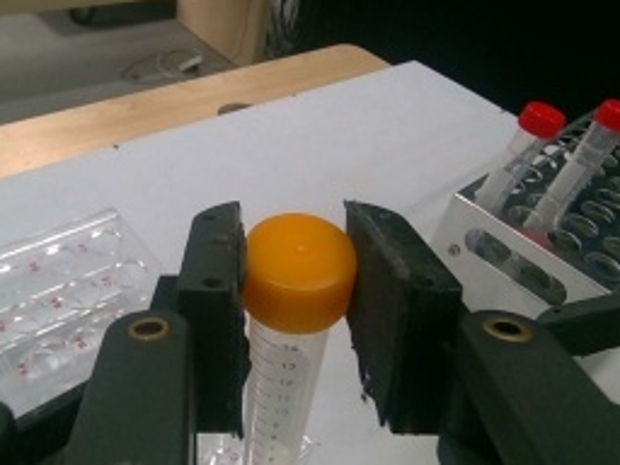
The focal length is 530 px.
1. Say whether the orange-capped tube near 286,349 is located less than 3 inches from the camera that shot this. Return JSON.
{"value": false}
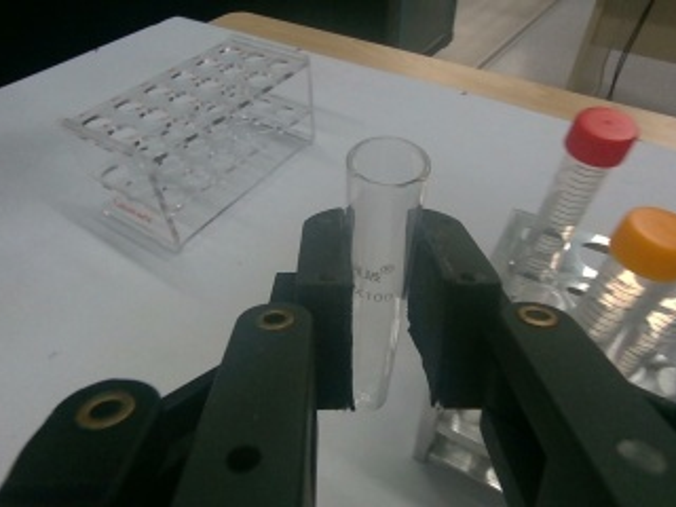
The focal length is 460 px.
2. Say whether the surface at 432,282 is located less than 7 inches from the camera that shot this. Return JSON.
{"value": true}
